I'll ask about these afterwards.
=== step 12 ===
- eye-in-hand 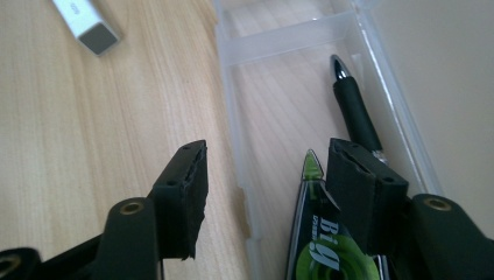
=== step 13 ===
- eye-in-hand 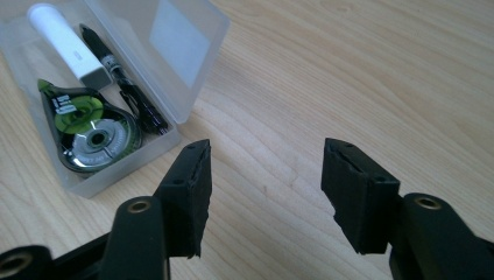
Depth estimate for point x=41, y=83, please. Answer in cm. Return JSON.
{"estimate_cm": 18.4}
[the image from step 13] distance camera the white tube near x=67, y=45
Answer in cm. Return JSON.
{"estimate_cm": 19.2}
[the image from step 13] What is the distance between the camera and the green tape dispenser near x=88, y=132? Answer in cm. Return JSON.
{"estimate_cm": 16.4}
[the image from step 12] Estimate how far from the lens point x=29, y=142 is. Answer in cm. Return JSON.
{"estimate_cm": 15.6}
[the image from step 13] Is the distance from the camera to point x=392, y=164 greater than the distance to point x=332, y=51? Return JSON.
{"estimate": false}
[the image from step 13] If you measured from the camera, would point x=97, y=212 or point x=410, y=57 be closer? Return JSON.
{"estimate": "point x=97, y=212"}
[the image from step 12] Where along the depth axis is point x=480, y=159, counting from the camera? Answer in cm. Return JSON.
{"estimate_cm": 11.4}
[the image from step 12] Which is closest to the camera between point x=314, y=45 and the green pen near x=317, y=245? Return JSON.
{"estimate": "green pen near x=317, y=245"}
